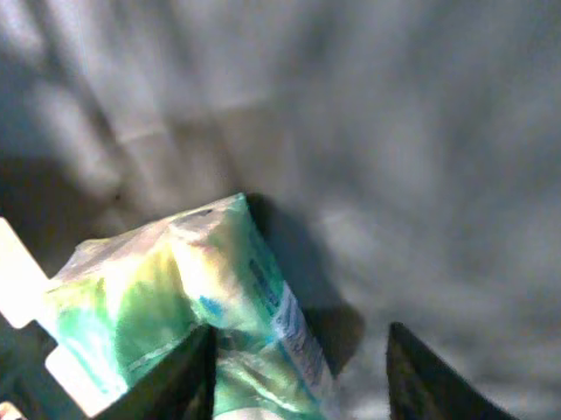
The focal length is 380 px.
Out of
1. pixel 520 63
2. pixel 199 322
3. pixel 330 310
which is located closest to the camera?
pixel 520 63

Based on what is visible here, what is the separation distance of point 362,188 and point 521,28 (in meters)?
0.049

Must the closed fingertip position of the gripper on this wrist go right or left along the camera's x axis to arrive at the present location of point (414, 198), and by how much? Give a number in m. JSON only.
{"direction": "right", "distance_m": 0.030}

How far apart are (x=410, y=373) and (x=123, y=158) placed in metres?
0.095

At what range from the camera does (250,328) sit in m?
0.100

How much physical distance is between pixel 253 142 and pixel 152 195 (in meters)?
0.038

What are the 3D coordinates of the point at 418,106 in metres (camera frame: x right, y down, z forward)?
(0.033, -0.024, 0.087)

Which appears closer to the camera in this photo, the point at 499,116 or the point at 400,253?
the point at 499,116

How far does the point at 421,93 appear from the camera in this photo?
0.282ft

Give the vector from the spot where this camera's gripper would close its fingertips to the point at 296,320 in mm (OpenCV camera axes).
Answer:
(0, 0, 23)

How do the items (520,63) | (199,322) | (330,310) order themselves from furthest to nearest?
(330,310) > (199,322) > (520,63)

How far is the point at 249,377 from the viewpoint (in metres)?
0.105

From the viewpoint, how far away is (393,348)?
0.087 meters

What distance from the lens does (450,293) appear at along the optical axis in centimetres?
10.9

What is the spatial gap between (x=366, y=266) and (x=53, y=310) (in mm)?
84

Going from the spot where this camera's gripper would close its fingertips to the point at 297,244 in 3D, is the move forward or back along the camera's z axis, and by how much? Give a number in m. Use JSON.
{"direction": "forward", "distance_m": 0.019}

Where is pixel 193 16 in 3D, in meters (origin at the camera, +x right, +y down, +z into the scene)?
(-0.020, -0.045, 0.090)

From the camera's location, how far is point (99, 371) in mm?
99

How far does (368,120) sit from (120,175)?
75 mm

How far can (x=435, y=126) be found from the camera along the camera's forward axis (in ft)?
0.291

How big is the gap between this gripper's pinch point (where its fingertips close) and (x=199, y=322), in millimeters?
27

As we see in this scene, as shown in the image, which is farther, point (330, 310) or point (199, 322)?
point (330, 310)

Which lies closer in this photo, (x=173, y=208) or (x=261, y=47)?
(x=261, y=47)

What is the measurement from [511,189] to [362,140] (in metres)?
0.039

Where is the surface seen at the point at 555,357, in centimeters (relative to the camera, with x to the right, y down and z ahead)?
(8.7, 4.7, 11.3)

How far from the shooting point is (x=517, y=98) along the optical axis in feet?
0.268

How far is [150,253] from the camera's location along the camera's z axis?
0.321ft
